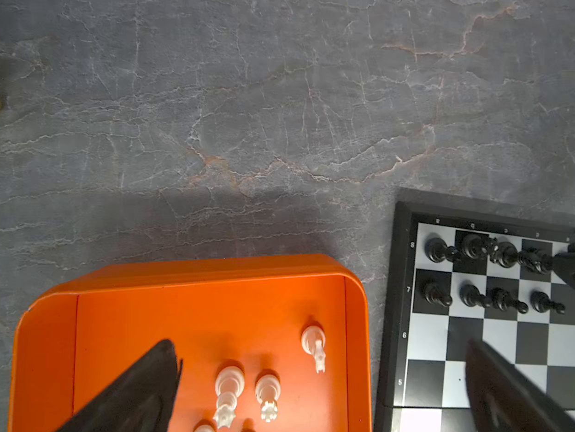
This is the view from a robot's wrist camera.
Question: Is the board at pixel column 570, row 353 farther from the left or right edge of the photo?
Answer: left

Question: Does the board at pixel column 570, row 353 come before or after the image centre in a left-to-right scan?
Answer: after

